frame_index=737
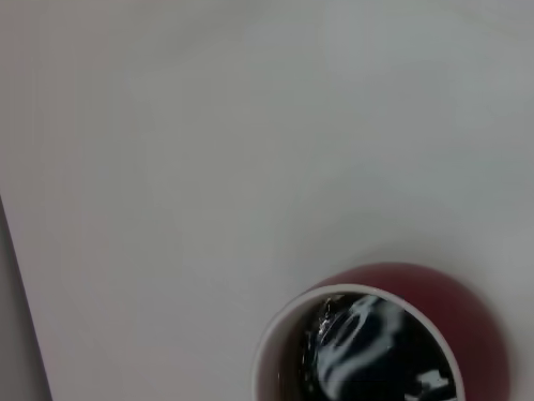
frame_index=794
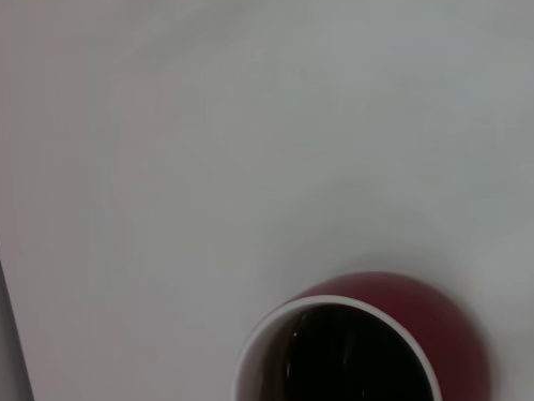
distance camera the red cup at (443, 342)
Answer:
About 11.4 inches
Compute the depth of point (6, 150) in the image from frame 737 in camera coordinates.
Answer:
About 17.5 inches
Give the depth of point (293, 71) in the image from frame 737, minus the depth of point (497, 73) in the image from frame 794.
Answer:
2.0 inches
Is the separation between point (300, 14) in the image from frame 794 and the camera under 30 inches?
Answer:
Yes
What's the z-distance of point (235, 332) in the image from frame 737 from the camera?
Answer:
About 13.8 inches
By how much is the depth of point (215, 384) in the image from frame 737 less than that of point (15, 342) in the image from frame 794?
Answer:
2.7 inches
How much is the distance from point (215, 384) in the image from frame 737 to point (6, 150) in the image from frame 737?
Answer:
About 8.7 inches
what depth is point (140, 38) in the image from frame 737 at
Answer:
About 15.6 inches
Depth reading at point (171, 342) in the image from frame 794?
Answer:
About 14.3 inches
